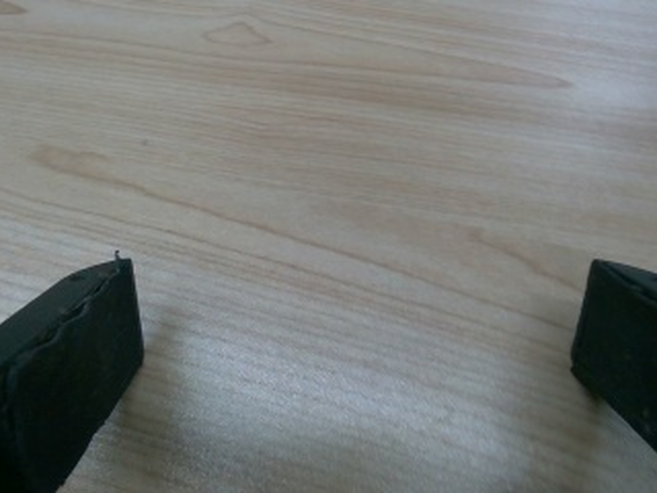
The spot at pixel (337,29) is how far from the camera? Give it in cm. 14.4 cm.
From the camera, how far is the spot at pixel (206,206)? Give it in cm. 11.3 cm.
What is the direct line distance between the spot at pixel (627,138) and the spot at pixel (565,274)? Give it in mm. 50 mm.
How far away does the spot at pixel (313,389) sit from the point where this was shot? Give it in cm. 9.3 cm.
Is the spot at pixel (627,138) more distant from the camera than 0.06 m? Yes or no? Yes.
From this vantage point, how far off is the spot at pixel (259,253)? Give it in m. 0.108 m.
